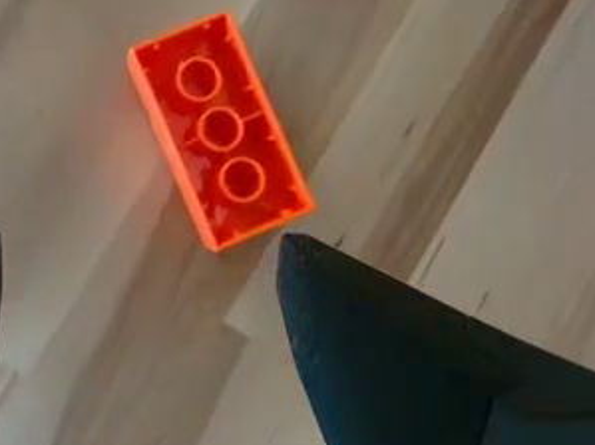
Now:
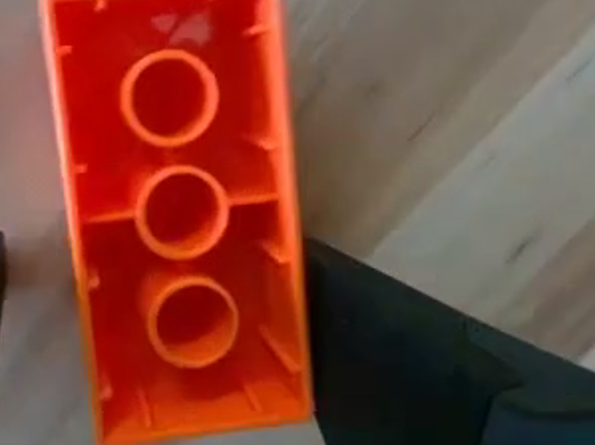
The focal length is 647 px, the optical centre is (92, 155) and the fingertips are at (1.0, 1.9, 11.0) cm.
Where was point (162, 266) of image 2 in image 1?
[218, 157]
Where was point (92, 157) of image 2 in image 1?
[171, 115]
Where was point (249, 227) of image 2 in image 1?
[256, 132]
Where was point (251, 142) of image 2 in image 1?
[243, 89]
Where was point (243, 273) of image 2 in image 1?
[259, 156]
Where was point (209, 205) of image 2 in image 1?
[234, 125]
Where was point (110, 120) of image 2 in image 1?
[175, 96]
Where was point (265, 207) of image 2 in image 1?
[260, 121]
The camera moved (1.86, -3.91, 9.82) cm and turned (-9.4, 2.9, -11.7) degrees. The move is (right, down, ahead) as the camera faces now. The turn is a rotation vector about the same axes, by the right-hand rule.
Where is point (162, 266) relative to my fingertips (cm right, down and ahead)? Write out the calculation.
Same point in image 1: (218, 157)
Lens distortion: small
With the camera's turn undone = (218, 157) rotated by (9.4, -2.9, 11.7) degrees = (193, 74)
Shift in y = 74 - 266 = -192 px
Pixels from centre = 74 - 155 = -81 px
Depth = (focal length × move down - pixels from centre × move ahead) / shift = (647 × (-3.91) - (-81) × 9.82) / (-192) = (-2529.77 - (-795.42)) / (-192) = -1734.35 / (-192) = 9.0 cm
Right of the camera = (x - centre x) × depth / focal length = (162 - 92) × 9.0 / 647 = 1.0 cm
Down from the camera = (y - centre y) × depth / focal length = (266 - 155) × 9.0 / 647 = 1.5 cm
From the fingertips = (right, down, depth) - fingertips = (1.0, 1.5, 9.0) - (1.0, 1.9, 11.0) = (0.0, -0.4, -2.0) cm
Between the fingers? yes
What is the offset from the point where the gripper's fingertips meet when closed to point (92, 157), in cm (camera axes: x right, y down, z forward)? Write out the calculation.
Same point in image 1: (171, 115)
Lens distortion: small
With the camera's turn undone = (171, 115) rotated by (9.4, -2.9, 11.7) degrees = (157, 22)
Shift in y = 22 - 157 = -135 px
Pixels from centre = 22 - 155 = -133 px
Depth = (focal length × move down - pixels from centre × move ahead) / shift = (647 × (-3.91) - (-133) × 9.82) / (-135) = (-2529.77 - (-1306.06)) / (-135) = -1223.71 / (-135) = 9.1 cm
Right of the camera = (x - centre x) × depth / focal length = (92 - 92) × 9.1 / 647 = 0.0 cm
Down from the camera = (y - centre y) × depth / focal length = (157 - 155) × 9.1 / 647 = 0.0 cm
From the fingertips = (right, down, depth) - fingertips = (0.0, 0.0, 9.1) - (1.0, 1.9, 11.0) = (-1.0, -1.9, -1.9) cm
Between the fingers? no
